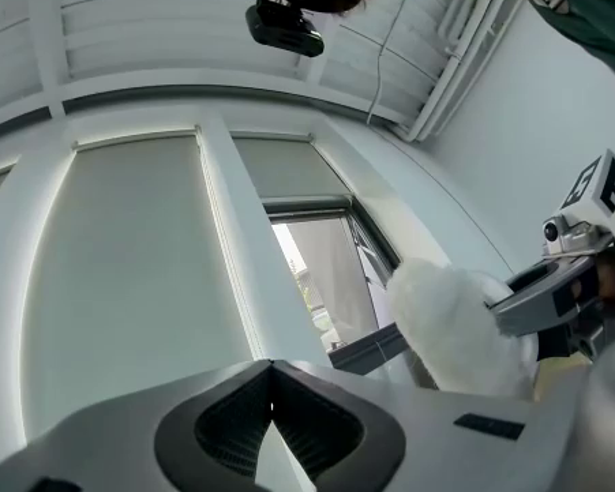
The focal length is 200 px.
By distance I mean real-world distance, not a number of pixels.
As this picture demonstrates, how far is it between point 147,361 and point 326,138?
1.531 metres

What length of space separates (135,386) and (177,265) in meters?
0.384

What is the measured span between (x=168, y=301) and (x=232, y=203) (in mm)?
359

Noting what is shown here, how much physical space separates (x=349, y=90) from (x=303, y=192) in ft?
3.902

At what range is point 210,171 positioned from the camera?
796mm

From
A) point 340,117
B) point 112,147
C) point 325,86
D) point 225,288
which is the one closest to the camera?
point 225,288

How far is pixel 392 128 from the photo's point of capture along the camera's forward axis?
1931 millimetres

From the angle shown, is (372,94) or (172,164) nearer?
(172,164)

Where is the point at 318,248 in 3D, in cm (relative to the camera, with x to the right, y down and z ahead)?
(7.9, 1.9, 148.9)

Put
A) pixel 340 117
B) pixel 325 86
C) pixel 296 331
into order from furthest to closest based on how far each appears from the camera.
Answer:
pixel 340 117 → pixel 325 86 → pixel 296 331

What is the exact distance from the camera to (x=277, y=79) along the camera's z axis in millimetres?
1142

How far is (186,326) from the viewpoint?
480mm

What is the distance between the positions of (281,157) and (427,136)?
5.982 ft

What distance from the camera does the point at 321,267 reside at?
1.502 metres

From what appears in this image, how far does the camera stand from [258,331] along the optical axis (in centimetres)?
48.1

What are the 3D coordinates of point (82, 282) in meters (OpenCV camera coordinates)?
(-0.698, 0.102, 0.408)

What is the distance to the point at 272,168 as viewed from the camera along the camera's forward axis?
1.120 metres

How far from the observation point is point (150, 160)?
0.827 meters

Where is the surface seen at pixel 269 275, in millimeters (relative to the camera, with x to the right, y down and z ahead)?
(-92, 73, 492)

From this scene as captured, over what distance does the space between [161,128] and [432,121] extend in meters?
2.310

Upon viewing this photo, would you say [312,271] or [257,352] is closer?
[257,352]

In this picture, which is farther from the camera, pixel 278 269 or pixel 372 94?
pixel 372 94

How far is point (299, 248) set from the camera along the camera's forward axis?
61.24 inches
